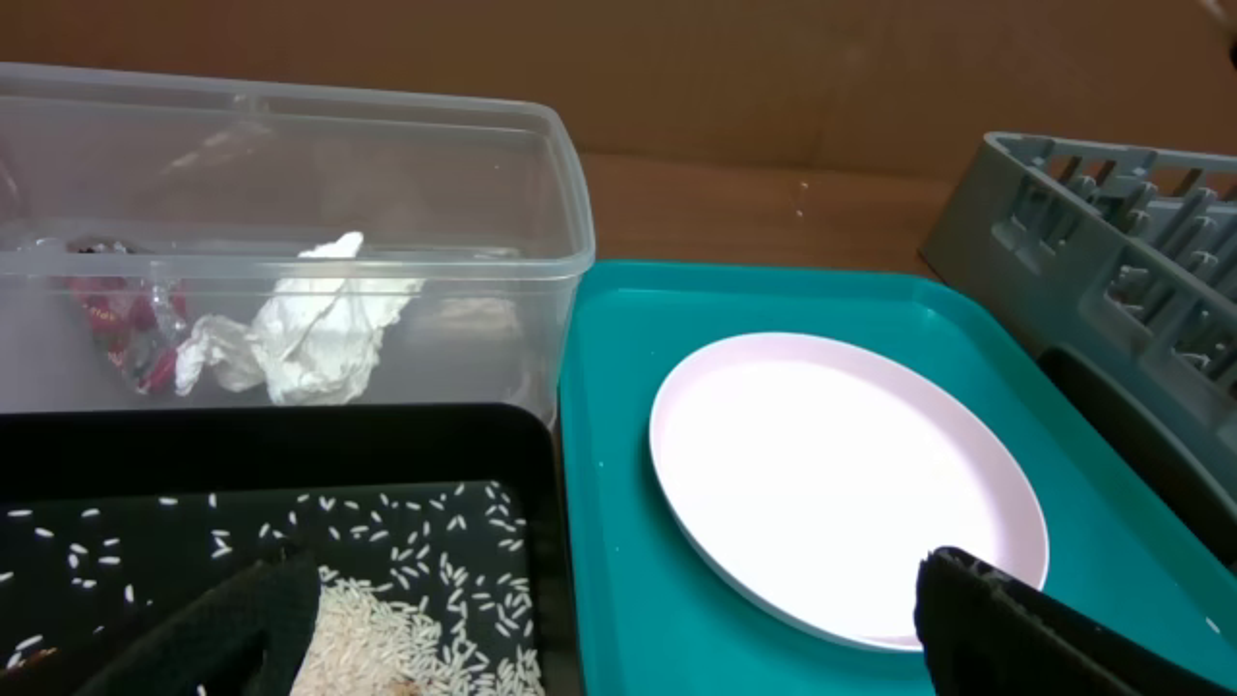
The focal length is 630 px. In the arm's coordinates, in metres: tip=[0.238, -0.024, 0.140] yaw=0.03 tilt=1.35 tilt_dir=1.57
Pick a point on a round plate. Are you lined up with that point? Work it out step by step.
Round plate: pixel (832, 466)
Going straight down, the gripper lands: below the picture
Error right in the picture ≈ 0.131 m
Error up in the picture ≈ 0.161 m
Picture right, in the arm's axes = (cos(yaw), sin(yaw)) = (cos(0.03), sin(0.03)) = (1.000, 0.030)
Picture up, in the arm's axes = (-sin(yaw), cos(yaw)) = (-0.030, 1.000)
Move = error right * picture right + error up * picture up = 0.131 * (1.000, 0.030) + 0.161 * (-0.030, 1.000) = (0.126, 0.165) m
New position = tip + move = (0.238, -0.024) + (0.126, 0.165) = (0.364, 0.141) m
Distance to move = sqrt(0.126^2 + 0.165^2) = 0.208 m
Lined up (within 0.02 m)? 0.208 >= 0.02, so no
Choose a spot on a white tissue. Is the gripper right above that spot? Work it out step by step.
White tissue: pixel (306, 347)
Going straight down, the gripper lands: below the picture
Error right in the picture ≈ -0.117 m
Error up in the picture ≈ 0.148 m
Picture right, in the arm's axes = (cos(yaw), sin(yaw)) = (cos(0.03), sin(0.03)) = (1.000, 0.030)
Picture up, in the arm's axes = (-sin(yaw), cos(yaw)) = (-0.030, 1.000)
Move = error right * picture right + error up * picture up = -0.117 * (1.000, 0.030) + 0.148 * (-0.030, 1.000) = (-0.121, 0.144) m
New position = tip + move = (0.238, -0.024) + (-0.121, 0.144) = (0.117, 0.120) m
Distance to move = sqrt((-0.121)^2 + 0.144^2) = 0.188 m
Lined up (within 0.02 m)? 0.188 >= 0.02, so no
